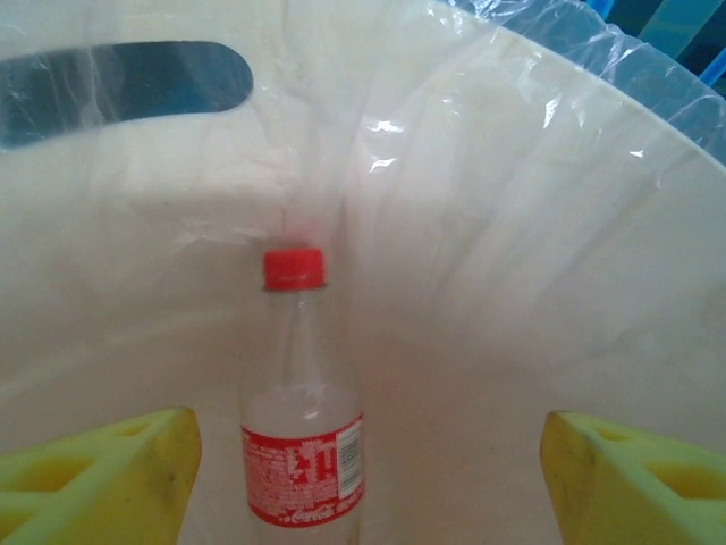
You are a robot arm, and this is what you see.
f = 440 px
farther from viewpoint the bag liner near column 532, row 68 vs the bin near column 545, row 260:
the bin
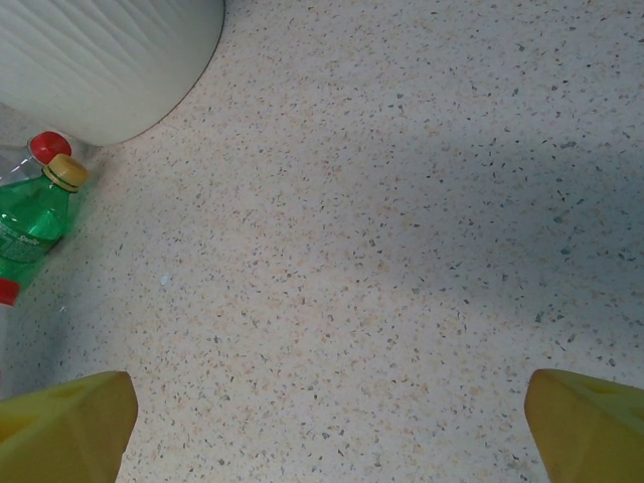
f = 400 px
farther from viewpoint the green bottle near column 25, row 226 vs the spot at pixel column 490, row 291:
the green bottle near column 25, row 226
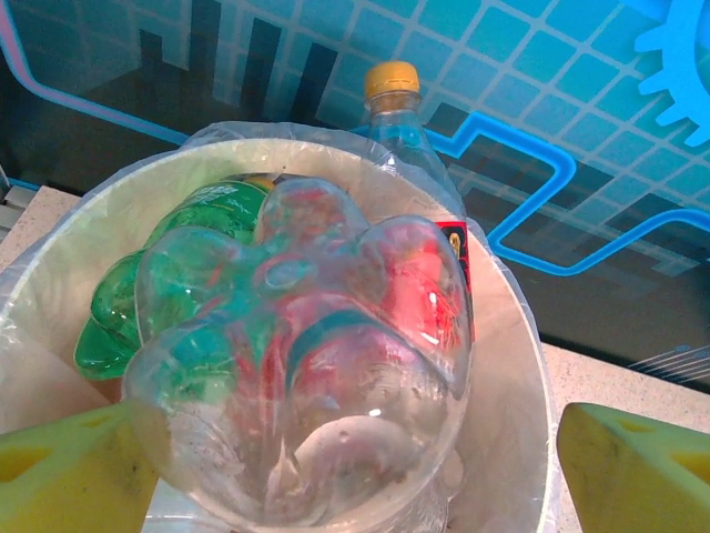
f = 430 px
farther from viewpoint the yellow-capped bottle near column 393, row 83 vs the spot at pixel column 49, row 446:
the yellow-capped bottle near column 393, row 83
